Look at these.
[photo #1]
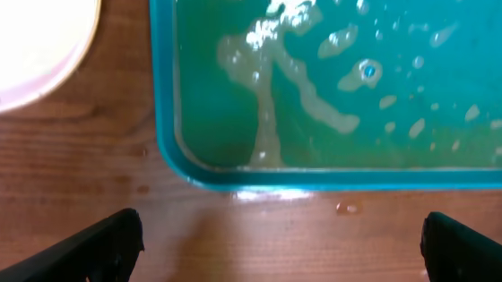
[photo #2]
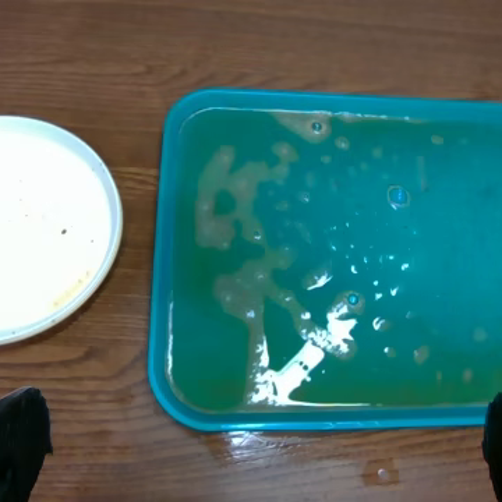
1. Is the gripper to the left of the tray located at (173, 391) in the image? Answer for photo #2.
no
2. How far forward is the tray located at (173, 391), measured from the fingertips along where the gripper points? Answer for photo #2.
Projected onto the approach axis, the distance from the fingertips to the tray located at (173, 391) comes to 17.9 cm.
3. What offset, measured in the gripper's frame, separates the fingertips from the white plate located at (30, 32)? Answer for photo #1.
Reaching the white plate located at (30, 32) means the fingers travel 16.1 cm to the left, 4.3 cm up and 12.0 cm forward.
